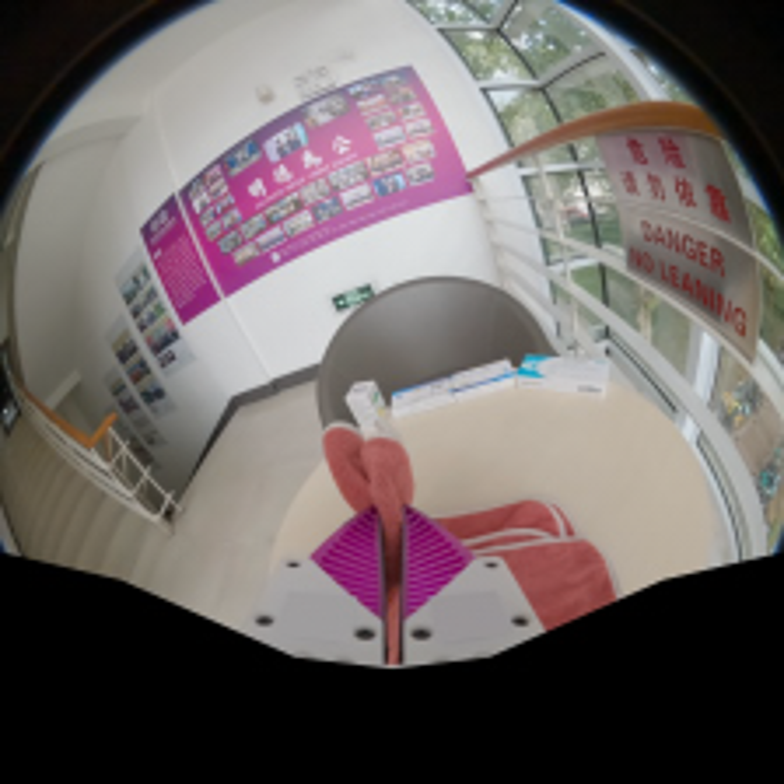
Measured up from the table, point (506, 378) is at two centimetres.
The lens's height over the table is thirty-one centimetres.
